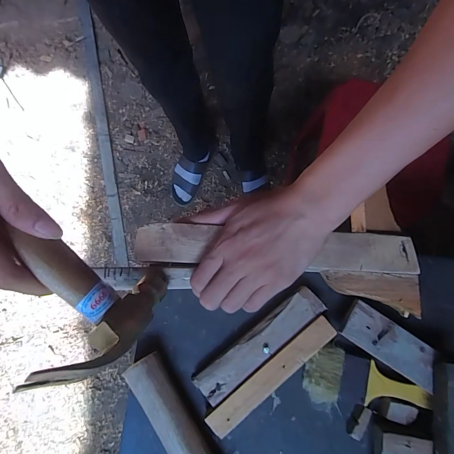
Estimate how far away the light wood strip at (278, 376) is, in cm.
29.6
